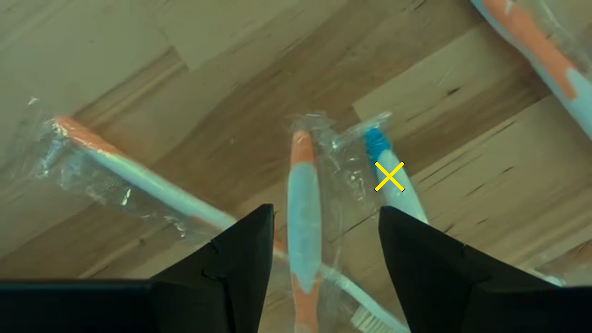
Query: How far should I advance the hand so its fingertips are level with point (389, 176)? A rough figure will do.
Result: 2 cm
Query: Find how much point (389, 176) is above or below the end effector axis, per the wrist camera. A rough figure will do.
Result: up 1 cm
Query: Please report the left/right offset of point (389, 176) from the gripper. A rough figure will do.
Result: right 3 cm
